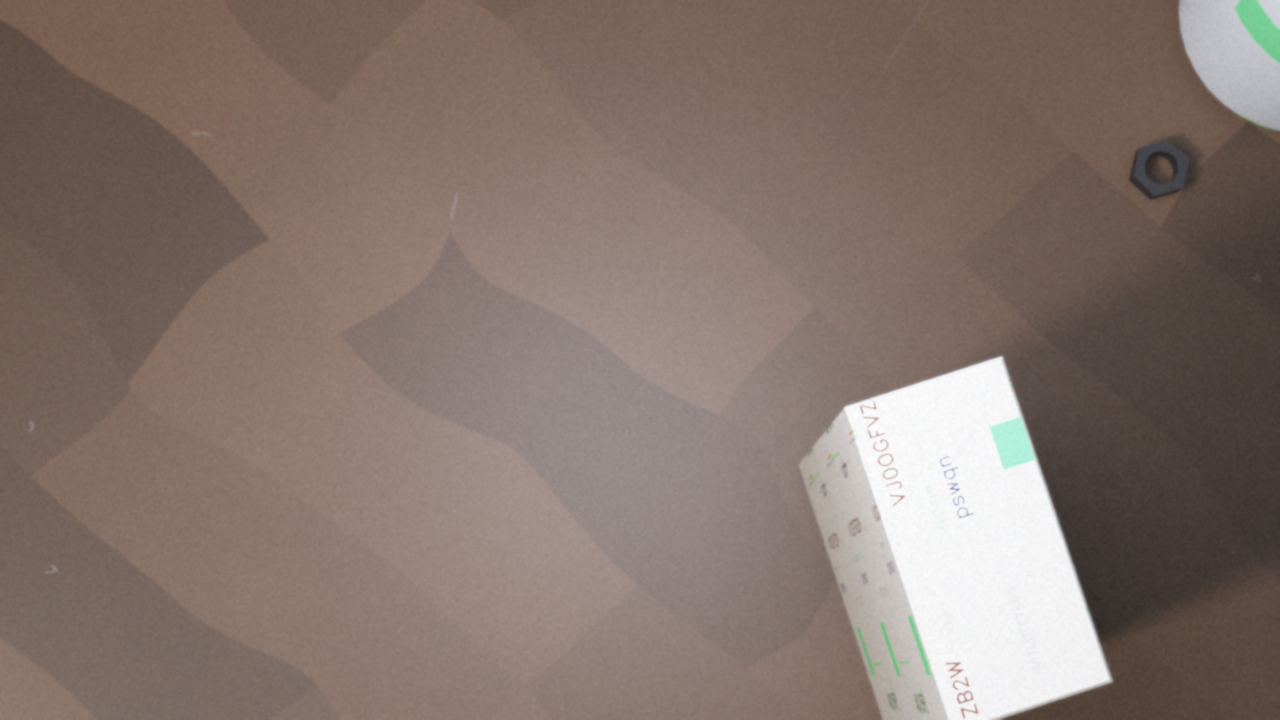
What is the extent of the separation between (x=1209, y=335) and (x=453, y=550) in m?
0.246

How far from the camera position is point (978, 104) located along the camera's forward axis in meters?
0.910

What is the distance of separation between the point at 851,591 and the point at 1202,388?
0.136m

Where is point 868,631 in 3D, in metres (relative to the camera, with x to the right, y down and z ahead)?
(0.067, 0.079, 0.840)

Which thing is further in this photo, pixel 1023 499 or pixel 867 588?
pixel 867 588

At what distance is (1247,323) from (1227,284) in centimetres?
1.4

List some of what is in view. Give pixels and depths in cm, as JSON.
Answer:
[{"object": "box", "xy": [951, 552], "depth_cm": 70.5}]

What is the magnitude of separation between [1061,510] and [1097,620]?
36 millimetres

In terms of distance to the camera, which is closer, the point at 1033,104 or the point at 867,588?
the point at 867,588

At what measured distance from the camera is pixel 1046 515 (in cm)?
70.6

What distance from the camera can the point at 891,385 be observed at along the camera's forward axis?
90.0 cm

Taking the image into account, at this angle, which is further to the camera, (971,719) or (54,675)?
(54,675)

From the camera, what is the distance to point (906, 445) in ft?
2.323

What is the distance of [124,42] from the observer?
910 millimetres

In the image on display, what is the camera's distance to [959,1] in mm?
914

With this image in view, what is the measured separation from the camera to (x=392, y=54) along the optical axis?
0.911 m

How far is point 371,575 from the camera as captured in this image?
0.892m

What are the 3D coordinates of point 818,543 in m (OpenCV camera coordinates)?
(0.056, 0.057, 0.894)
